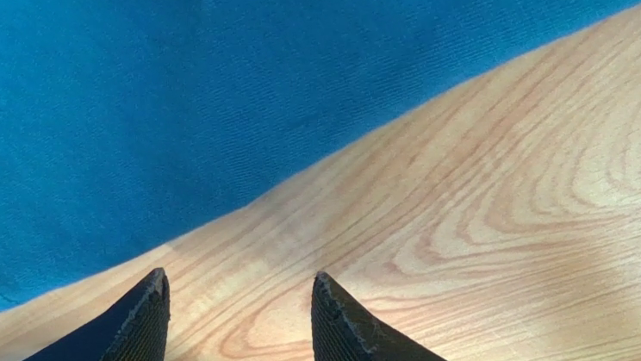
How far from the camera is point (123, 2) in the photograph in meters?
0.110

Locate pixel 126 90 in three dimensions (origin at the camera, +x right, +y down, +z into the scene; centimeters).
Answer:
(-4.4, -2.1, 12.4)

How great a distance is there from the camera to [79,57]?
0.120 meters

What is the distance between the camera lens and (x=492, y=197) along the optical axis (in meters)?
0.130

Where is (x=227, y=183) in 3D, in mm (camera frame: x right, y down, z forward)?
(-23, 1, 135)

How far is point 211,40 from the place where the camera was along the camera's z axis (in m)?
0.114

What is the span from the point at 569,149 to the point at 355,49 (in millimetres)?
48

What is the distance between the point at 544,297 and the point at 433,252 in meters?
0.031

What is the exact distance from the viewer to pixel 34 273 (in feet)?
0.501

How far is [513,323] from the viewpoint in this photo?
0.509 ft

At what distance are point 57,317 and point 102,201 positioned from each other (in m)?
0.073

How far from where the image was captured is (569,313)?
150 mm

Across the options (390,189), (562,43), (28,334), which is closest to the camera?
(562,43)

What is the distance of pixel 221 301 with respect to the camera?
168 millimetres

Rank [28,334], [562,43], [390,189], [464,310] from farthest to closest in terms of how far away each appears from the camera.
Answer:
[28,334]
[464,310]
[390,189]
[562,43]

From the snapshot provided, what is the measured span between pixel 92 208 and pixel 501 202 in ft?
0.338

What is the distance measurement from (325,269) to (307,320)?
24mm

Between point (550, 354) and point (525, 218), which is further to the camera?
point (550, 354)

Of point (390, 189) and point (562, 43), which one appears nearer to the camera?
point (562, 43)

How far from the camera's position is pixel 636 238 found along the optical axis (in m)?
0.132

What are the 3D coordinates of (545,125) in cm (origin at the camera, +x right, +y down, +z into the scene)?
(4.4, -1.1, 11.7)

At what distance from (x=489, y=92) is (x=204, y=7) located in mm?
58

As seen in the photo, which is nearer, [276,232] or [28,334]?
[276,232]
